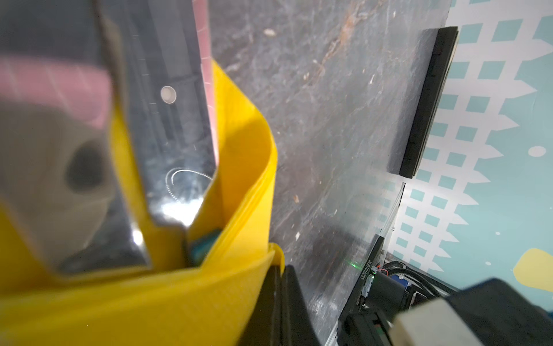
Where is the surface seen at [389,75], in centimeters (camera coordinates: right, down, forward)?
(9.6, -7.5, 17.0)

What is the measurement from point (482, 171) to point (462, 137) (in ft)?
0.28

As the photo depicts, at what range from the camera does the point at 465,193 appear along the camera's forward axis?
0.47 metres

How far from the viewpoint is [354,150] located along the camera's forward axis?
0.489ft

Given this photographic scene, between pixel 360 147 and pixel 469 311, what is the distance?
0.11m

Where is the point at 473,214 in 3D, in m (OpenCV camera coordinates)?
(0.478, 0.109, 0.476)

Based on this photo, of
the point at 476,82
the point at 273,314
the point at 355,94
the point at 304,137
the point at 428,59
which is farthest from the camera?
the point at 476,82

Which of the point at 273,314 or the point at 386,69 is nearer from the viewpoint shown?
the point at 273,314

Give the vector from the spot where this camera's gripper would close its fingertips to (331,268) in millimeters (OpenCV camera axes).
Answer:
(51, 41, 92)

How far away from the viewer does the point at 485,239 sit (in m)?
0.48

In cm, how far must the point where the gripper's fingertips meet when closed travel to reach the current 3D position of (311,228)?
3.9

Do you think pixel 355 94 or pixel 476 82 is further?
pixel 476 82

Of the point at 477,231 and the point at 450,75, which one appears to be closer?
the point at 450,75

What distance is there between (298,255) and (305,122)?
0.08 metres

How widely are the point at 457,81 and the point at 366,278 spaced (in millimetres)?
425

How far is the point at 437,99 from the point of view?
0.34 m

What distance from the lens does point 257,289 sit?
0.07 m

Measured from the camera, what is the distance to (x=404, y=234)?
0.62 m

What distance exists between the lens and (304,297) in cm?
14.9

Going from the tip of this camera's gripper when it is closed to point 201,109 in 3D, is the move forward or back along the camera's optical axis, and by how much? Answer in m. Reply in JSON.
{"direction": "back", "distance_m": 0.044}

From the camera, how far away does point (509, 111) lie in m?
0.38

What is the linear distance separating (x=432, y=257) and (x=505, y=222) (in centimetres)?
20.4

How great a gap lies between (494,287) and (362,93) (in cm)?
11.0

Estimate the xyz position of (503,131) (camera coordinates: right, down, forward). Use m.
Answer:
(0.454, -0.068, 0.392)

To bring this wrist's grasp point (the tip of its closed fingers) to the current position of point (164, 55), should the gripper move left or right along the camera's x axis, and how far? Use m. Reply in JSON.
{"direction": "left", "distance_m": 0.024}

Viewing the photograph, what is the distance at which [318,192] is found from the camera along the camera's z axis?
11.8 centimetres

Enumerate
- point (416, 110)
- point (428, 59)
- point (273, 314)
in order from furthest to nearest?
point (416, 110) > point (428, 59) > point (273, 314)
